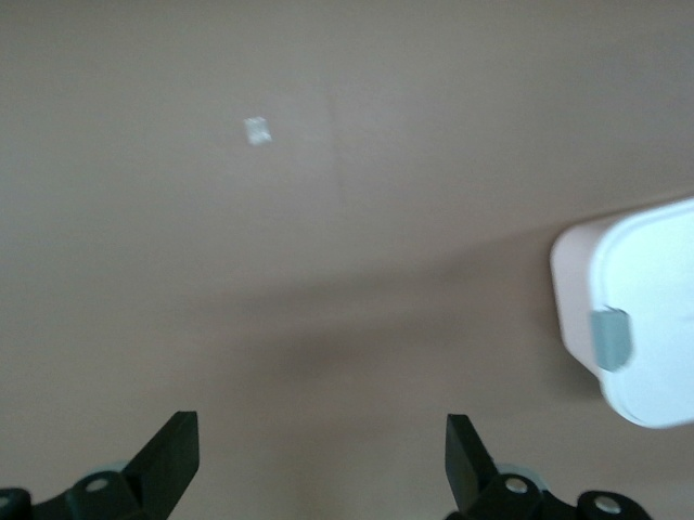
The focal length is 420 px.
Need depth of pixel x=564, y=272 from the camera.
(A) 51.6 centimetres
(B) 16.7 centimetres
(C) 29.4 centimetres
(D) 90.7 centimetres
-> (A) 51.6 centimetres
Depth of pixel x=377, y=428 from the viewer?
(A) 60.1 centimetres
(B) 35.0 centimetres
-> (A) 60.1 centimetres
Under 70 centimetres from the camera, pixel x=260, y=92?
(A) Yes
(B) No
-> (A) Yes
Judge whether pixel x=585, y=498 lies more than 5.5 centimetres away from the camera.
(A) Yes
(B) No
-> (A) Yes
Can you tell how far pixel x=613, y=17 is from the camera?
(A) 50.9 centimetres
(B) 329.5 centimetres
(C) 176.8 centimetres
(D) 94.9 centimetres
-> (A) 50.9 centimetres
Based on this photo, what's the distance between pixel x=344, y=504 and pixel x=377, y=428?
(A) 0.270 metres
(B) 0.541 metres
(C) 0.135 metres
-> (C) 0.135 metres
